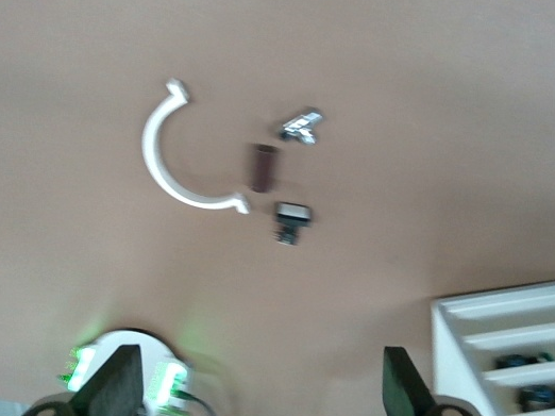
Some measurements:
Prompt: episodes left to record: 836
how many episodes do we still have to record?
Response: 836 episodes

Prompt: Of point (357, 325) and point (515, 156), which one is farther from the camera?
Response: Point (357, 325) is deeper.

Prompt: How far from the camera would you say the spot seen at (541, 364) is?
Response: The spot seen at (541, 364) sits about 54.3 cm away.

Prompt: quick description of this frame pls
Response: A wrist-camera view of a beige surface with a white curved piece and a few small parts on it, a white organizer at the lower right, and dark gripper fingers and a green-lit white device along the bottom.

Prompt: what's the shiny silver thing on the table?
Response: a small metal fitting of some kind

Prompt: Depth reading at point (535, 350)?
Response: The depth is 59.9 cm.

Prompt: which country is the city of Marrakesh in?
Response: Marrakesh is in Morocco.

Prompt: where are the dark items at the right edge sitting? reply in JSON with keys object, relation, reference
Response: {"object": "dark items", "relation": "in", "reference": "white compartmented organizer"}

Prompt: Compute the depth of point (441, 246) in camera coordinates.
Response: Close to 63.3 cm.

